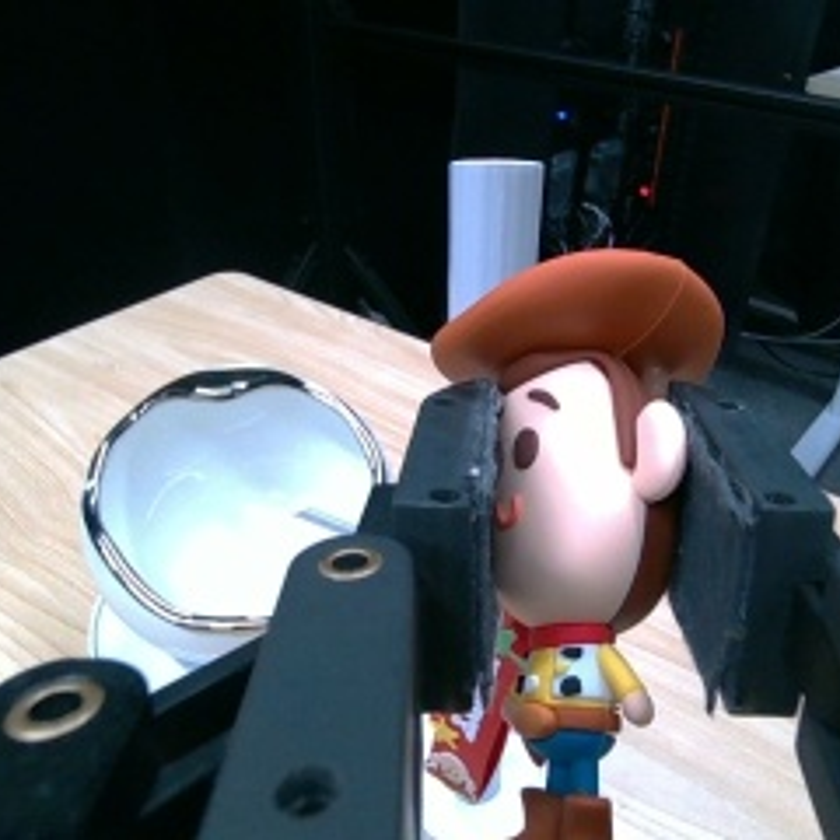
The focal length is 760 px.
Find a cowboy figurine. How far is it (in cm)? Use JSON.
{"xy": [596, 327], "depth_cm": 10.0}
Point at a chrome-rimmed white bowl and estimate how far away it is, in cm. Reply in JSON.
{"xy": [236, 467], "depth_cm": 37.6}
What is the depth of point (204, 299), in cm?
67.9
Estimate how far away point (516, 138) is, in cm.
154.3
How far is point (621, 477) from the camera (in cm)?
9.4
